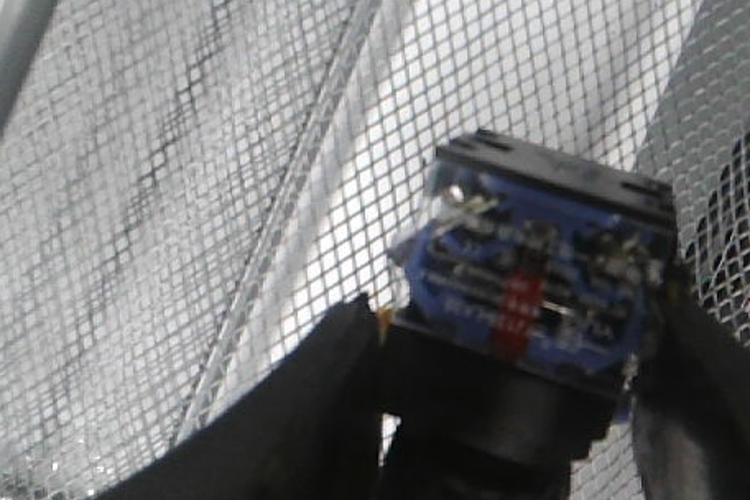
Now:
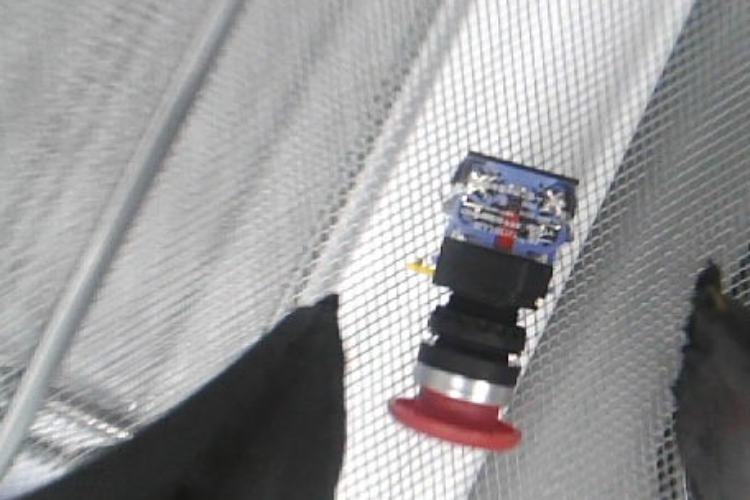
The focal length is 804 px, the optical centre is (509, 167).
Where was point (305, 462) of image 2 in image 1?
on the gripper
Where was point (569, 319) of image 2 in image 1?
hidden
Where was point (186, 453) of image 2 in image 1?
on the gripper
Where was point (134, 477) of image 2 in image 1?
on the gripper
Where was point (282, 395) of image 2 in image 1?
on the gripper
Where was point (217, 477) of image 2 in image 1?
on the gripper
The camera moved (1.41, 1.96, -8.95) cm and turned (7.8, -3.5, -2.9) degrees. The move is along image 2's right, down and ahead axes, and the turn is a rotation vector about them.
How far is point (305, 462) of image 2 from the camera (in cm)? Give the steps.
Same point in image 1: it moves with the camera, so can't triangulate
Depth by eye ~ 9.7 cm
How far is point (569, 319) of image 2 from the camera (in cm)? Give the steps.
Same point in image 1: hidden, so can't triangulate
Depth by eye ~ 34.3 cm
